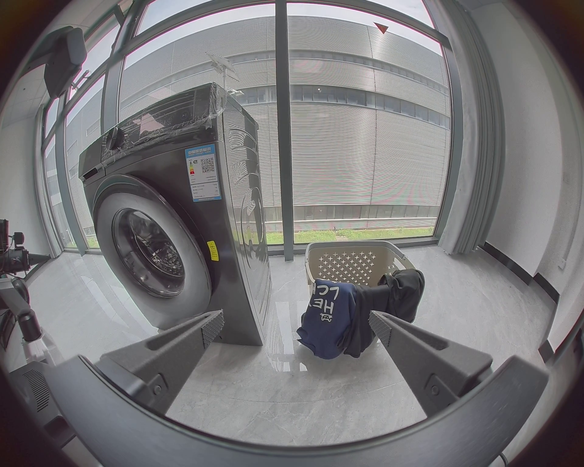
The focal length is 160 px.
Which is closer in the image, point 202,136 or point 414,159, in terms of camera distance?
point 202,136

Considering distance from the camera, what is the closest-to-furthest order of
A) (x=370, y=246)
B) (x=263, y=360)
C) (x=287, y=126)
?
(x=263, y=360) → (x=370, y=246) → (x=287, y=126)

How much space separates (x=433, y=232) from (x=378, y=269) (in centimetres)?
122.6

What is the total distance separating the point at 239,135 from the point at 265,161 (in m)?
0.637

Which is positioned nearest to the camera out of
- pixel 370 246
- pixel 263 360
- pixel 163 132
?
pixel 163 132

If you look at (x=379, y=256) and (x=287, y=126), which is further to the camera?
(x=287, y=126)

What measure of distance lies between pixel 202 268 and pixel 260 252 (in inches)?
11.72

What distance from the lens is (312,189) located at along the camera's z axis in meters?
1.100

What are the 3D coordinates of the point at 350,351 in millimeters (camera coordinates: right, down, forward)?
(191, 394, 434)

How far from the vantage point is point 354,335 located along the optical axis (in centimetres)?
42.0

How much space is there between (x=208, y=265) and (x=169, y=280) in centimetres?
27.9

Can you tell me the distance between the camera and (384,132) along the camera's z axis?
3.021 ft

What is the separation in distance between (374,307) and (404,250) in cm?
106.4

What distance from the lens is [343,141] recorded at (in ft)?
3.138

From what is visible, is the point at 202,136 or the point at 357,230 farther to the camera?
the point at 357,230

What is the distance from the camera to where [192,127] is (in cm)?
23.0

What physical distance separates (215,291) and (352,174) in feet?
3.576

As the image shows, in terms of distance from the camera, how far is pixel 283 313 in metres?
0.729

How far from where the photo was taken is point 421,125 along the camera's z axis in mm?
876

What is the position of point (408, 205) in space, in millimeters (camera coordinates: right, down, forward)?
(997, -244, 1172)

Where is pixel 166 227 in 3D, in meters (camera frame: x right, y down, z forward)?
(-0.283, -0.014, 0.298)

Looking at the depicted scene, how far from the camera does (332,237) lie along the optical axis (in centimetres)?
127.1

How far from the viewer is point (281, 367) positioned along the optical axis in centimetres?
49.0
